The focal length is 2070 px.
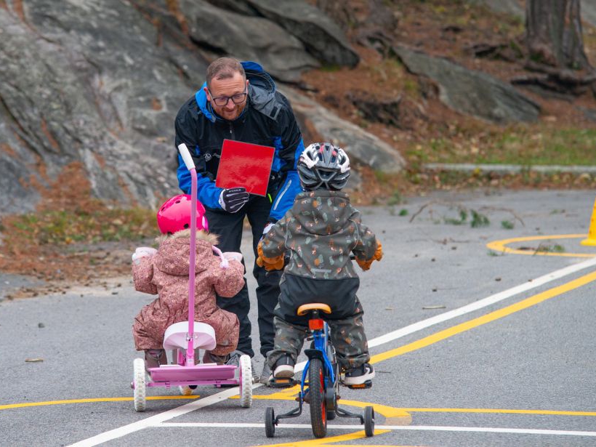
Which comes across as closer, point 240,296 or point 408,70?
point 240,296

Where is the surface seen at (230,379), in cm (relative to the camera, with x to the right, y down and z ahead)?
(-40, 91, 1213)

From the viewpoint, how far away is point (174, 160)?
34.6m

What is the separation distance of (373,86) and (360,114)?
8.54ft

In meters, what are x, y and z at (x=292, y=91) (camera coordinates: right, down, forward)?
(-0.12, -3.02, 47.25)

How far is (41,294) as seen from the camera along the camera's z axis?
21307 millimetres

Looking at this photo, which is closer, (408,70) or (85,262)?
(85,262)

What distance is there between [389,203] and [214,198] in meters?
23.8

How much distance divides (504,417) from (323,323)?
1.41 m

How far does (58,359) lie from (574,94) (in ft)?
145

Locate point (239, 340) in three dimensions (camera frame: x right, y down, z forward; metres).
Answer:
(-0.40, 0.80, 14.08)

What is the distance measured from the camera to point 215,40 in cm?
4529

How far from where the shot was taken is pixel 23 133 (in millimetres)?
32923

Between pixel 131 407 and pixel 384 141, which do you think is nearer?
pixel 131 407

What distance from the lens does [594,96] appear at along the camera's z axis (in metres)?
58.8

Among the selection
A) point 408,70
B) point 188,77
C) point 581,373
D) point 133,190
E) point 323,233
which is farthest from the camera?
point 408,70

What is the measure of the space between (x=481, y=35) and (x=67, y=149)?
34622 millimetres

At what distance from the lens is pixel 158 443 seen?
10909 millimetres

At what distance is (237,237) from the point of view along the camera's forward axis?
14.3 meters

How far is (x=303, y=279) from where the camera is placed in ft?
36.0

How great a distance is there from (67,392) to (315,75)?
36.9m

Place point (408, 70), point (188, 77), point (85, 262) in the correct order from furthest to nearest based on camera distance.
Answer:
point (408, 70) → point (188, 77) → point (85, 262)

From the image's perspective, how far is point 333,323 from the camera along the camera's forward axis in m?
11.4
